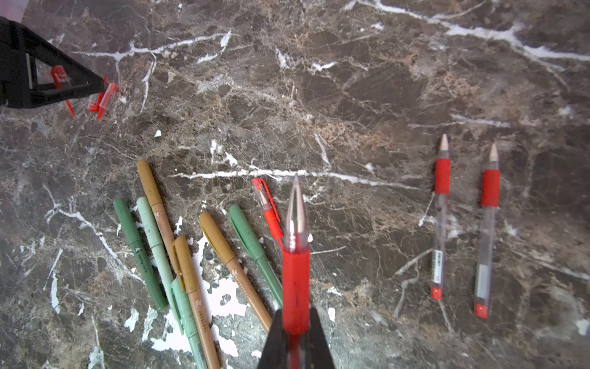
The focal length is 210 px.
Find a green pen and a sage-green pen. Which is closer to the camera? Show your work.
Green pen: pixel (246, 236), depth ≈ 21.3 cm
Sage-green pen: pixel (121, 209), depth ≈ 25.3 cm
Depths: 21.3 < 25.3
Answer: green pen
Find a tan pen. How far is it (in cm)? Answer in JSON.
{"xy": [216, 239], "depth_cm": 22.1}
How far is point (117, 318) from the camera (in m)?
0.25
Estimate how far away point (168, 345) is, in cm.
23.1
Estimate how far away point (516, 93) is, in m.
0.19
